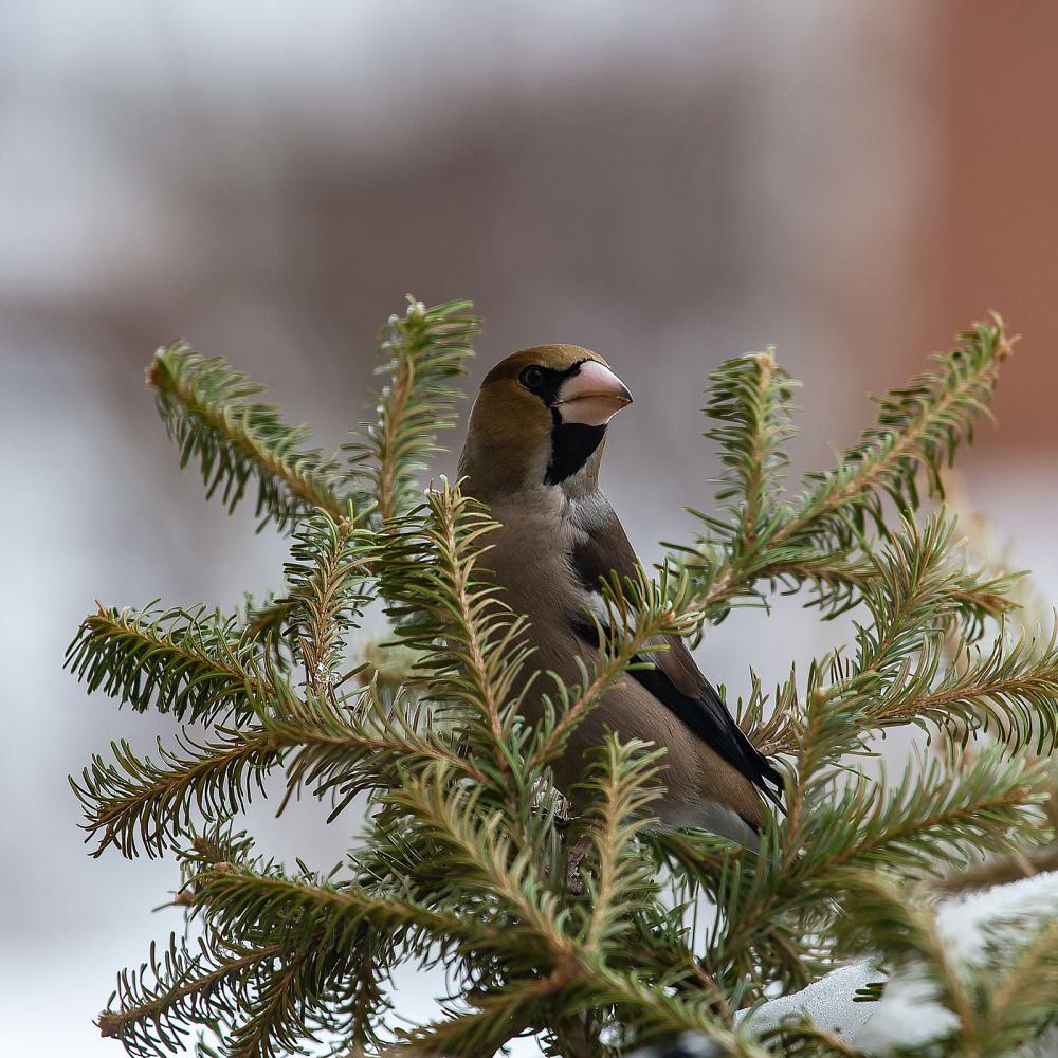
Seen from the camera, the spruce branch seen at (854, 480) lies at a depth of 16.6 inches.
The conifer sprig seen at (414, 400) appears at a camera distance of 17.1 inches.
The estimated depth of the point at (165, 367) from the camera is 16.6 inches.
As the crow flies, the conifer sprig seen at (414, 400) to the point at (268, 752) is 4.7 inches.
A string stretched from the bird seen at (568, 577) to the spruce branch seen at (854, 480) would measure 3.1 inches.
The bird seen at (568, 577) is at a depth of 17.3 inches.
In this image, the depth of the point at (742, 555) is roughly 16.2 inches.
